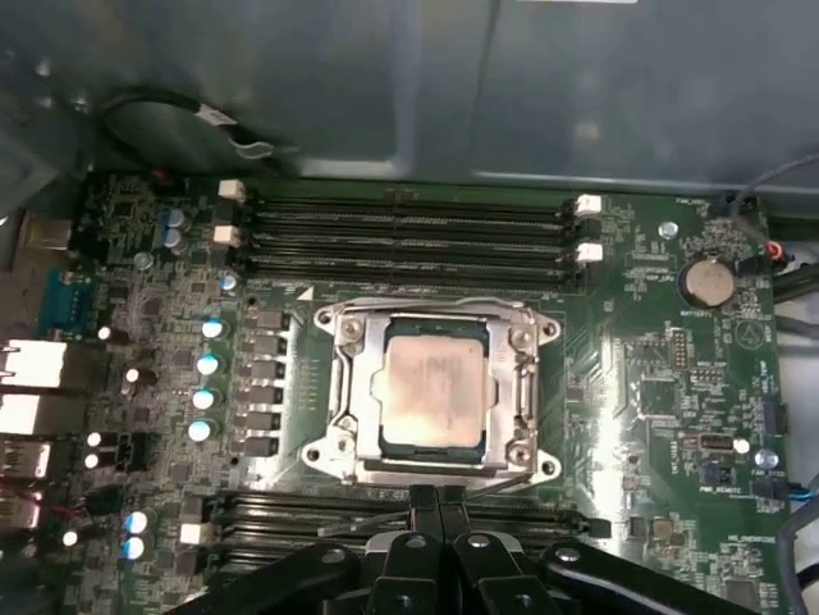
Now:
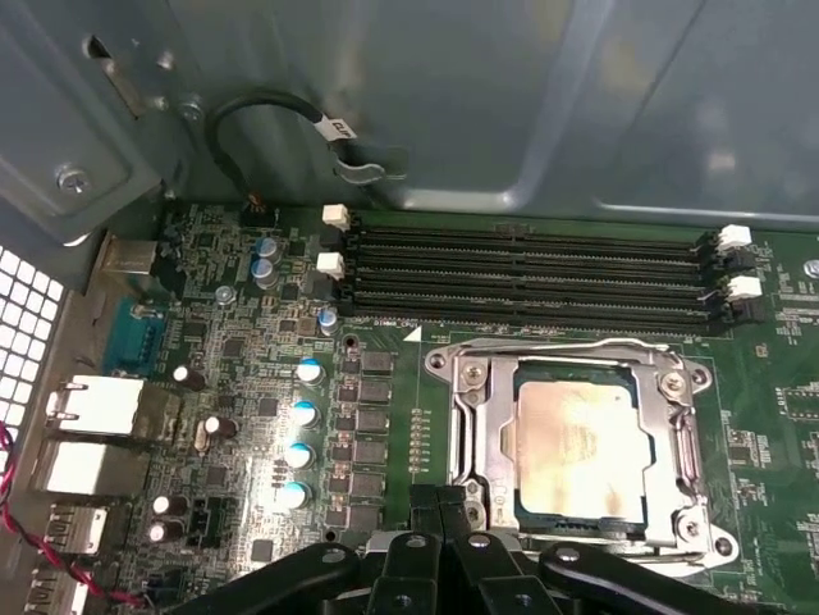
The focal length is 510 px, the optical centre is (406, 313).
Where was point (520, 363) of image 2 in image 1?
[392, 319]
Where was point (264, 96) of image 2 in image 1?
[142, 94]
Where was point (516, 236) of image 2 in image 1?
[399, 203]
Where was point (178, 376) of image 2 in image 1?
[102, 335]
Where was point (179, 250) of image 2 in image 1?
[102, 219]
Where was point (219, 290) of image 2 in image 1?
[137, 256]
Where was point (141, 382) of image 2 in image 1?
[64, 344]
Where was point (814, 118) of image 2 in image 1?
[633, 108]
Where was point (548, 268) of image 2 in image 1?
[426, 232]
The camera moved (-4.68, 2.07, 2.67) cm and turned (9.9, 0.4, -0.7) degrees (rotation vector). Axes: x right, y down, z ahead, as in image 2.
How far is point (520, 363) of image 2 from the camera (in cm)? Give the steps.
Match in image 1: (392, 319)
Lens distortion: small
Without the rotation = (392, 319) rotated by (-9.9, -0.4, 0.7) degrees = (388, 408)
Disparity in x = 388 − 520 = -132 px
Pixels from centre = 388 − 406 = -18 px
Depth = (focal length × move right − pixels from centre × move ahead) / disparity = (510 × (-4.68) − (-18) × 2.67) / (-132) = (-2386.8 − (-48.06)) / (-132) = -2338.74 / (-132) = 17.7 cm
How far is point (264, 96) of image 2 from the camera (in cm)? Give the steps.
Match in image 1: (142, 94)
Lens distortion: small
Without the rotation = (142, 94) rotated by (-9.9, -0.4, 0.7) degrees = (155, 189)
Disparity in x = 155 − 264 = -109 px
Pixels from centre = 155 − 406 = -251 px
Depth = (focal length × move right − pixels from centre × move ahead) / disparity = (510 × (-4.68) − (-251) × 2.67) / (-109) = (-2386.8 − (-670.17)) / (-109) = -1716.63 / (-109) = 15.7 cm
